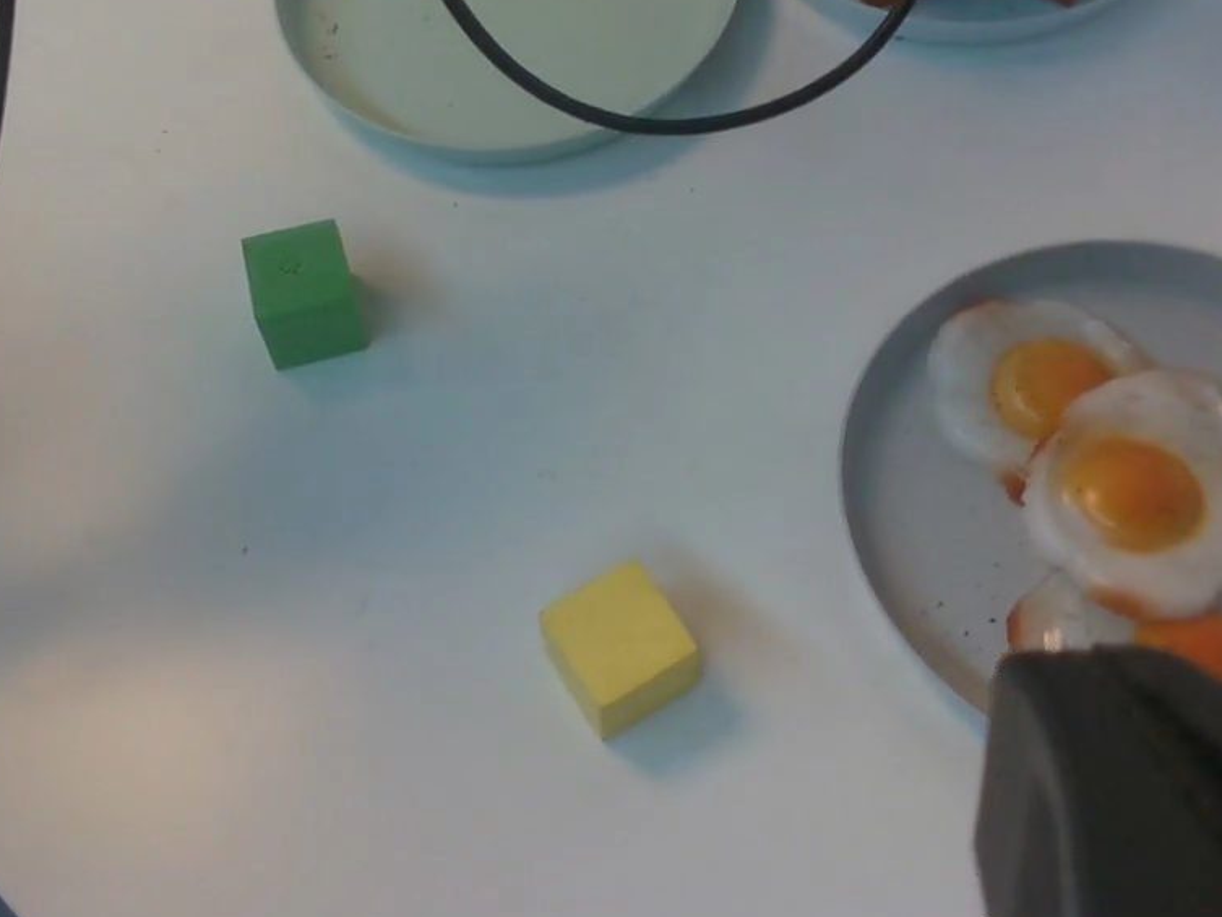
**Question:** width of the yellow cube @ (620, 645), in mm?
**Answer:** about 38 millimeters

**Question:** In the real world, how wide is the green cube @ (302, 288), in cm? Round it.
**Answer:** about 3 centimeters

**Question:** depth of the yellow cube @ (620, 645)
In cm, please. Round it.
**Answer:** about 43 centimeters

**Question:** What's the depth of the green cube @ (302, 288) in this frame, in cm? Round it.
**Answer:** about 50 centimeters

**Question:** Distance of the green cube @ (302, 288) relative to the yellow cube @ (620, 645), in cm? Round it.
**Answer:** about 16 centimeters

